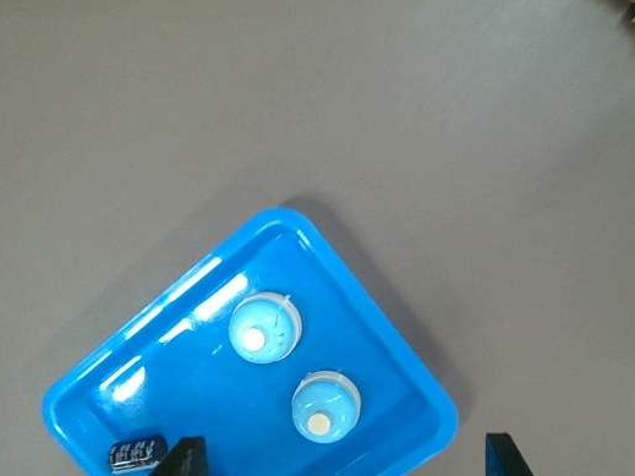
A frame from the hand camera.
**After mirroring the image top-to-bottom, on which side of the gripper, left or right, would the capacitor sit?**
left

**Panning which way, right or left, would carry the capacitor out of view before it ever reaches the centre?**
right

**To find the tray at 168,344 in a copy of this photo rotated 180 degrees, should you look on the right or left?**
right

